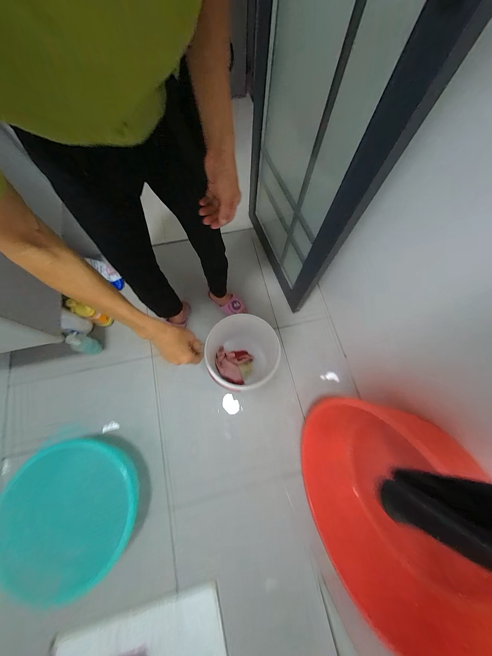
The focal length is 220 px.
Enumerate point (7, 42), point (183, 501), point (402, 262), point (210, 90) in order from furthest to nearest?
point (183, 501)
point (402, 262)
point (210, 90)
point (7, 42)

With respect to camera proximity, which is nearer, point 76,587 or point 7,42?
point 7,42

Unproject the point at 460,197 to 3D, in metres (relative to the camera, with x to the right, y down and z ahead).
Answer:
(0.401, -0.244, 0.411)

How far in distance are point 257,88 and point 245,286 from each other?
69.3 centimetres

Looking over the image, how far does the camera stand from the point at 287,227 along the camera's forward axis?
2.834 feet

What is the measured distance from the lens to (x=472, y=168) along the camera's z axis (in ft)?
1.265

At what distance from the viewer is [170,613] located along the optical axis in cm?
78.6

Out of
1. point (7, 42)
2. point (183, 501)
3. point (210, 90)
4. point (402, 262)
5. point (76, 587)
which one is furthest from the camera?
point (183, 501)

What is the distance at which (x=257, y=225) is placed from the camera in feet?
3.776

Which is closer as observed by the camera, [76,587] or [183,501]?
[76,587]

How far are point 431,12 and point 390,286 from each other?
0.517 metres

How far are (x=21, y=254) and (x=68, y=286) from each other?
57 millimetres

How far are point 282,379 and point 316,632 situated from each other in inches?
33.01

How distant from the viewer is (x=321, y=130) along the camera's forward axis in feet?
1.732

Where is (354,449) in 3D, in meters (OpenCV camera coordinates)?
(0.444, 0.499, 0.899)

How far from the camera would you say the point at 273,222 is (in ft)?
3.191

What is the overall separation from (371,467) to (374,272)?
0.736 metres

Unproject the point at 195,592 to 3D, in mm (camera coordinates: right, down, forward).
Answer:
(-181, 953, 792)

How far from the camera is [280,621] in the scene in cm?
76.8

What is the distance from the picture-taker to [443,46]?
0.276 m

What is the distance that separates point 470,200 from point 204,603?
137.8 cm

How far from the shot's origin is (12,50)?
0.605 feet

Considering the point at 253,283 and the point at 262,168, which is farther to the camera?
the point at 253,283
